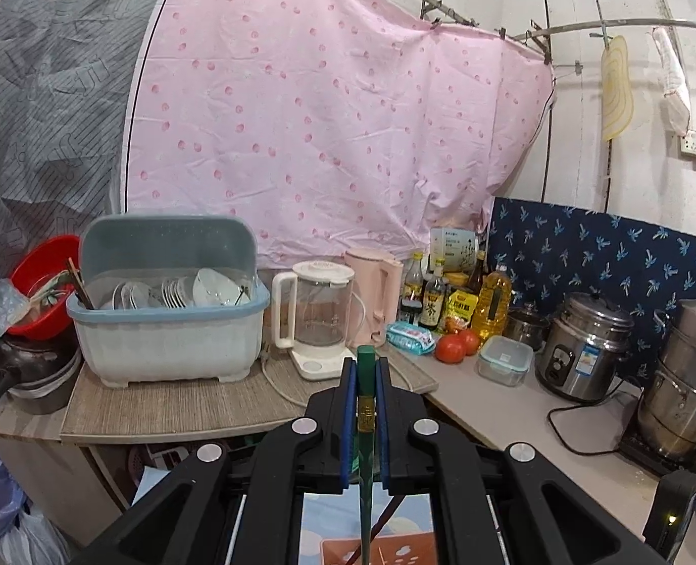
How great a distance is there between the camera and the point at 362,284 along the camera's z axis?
2.480ft

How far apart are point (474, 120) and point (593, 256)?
2.059ft

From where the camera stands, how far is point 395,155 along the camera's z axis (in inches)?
35.48

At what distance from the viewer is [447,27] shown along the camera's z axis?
31.73 inches

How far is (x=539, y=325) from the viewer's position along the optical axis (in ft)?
2.921

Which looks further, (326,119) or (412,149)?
(412,149)

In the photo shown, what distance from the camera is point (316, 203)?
32.55 inches

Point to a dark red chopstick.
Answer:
[382,519]

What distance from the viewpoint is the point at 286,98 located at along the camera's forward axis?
67.7cm

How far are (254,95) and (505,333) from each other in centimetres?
104.8

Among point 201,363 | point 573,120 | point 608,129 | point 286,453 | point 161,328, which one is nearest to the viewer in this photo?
point 286,453

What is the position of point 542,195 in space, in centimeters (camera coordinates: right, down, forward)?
(78.2, -35.5, 104.9)

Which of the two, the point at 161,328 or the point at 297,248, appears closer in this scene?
the point at 161,328

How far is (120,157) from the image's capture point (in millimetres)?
539

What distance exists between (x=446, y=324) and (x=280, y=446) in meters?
0.989

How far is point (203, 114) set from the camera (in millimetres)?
602

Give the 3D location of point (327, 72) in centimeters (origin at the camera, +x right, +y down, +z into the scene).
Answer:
(-6.2, -56.1, 69.4)

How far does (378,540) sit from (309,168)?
0.794m
